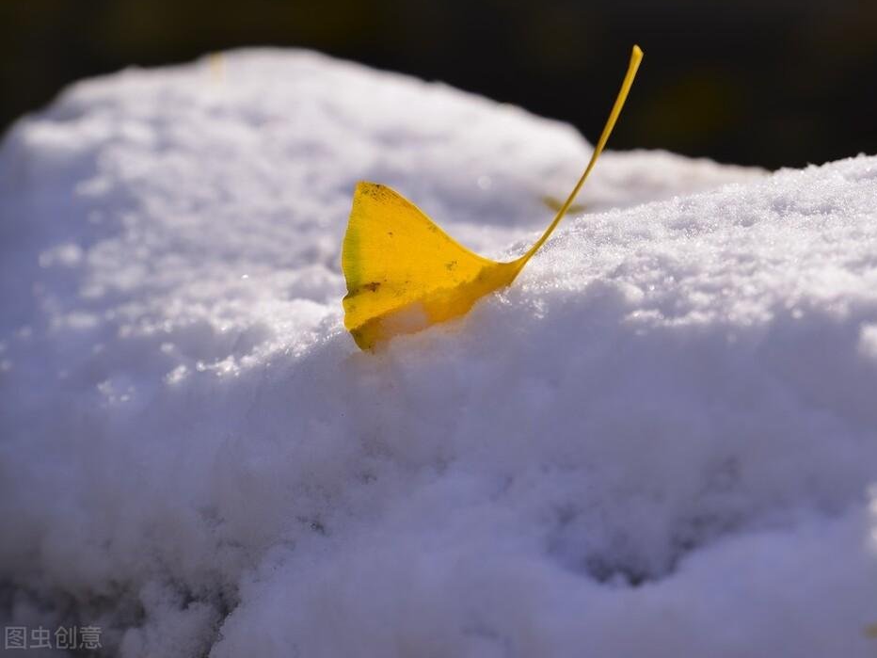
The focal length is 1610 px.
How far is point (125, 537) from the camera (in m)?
0.322
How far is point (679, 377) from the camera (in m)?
0.282
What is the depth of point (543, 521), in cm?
27.9
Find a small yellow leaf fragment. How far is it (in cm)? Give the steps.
Position in the image: (427, 256)
Edges: (345, 308), (642, 59)
Span in the image = √((642 − 345)² + (308 − 59)²) = 388 px
True span ≈ 7.5 cm
Depth = focal length × true span ÷ span in the image = 1610 × 7.5 ÷ 388 = 31.1 cm
